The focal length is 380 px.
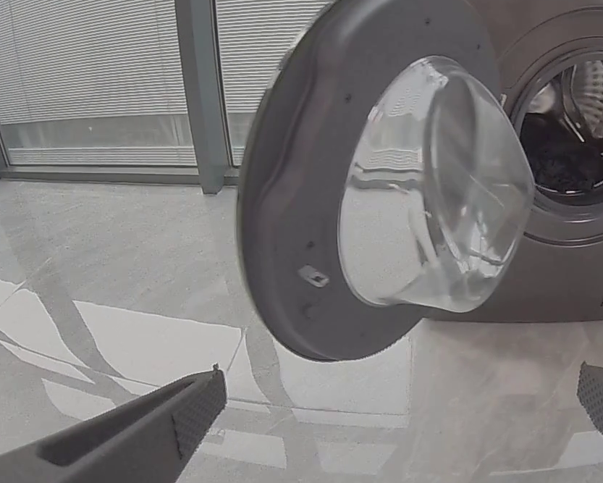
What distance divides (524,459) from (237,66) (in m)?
1.470

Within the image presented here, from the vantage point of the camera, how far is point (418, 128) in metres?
0.301

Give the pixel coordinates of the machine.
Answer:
(599, 108)

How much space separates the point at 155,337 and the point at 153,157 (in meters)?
1.028

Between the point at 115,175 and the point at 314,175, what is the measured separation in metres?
1.680

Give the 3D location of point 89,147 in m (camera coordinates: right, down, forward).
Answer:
(-1.045, -0.418, 1.730)

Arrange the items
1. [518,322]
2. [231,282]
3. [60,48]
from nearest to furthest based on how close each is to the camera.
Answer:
[518,322], [231,282], [60,48]

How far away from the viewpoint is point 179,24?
116.7 cm

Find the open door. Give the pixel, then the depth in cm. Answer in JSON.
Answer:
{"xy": [381, 166], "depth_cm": 30.8}

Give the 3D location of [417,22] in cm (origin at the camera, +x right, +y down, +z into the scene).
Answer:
(9.8, -19.8, 29.0)

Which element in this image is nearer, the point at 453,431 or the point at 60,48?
the point at 453,431

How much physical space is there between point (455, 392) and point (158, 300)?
2.487ft

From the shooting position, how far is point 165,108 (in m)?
1.515

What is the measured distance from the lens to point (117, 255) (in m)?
1.209

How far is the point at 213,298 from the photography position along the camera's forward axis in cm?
100.1

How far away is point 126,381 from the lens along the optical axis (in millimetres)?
797

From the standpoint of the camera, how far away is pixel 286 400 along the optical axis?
2.388ft

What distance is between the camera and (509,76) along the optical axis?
496 millimetres

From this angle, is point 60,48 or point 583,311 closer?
point 583,311
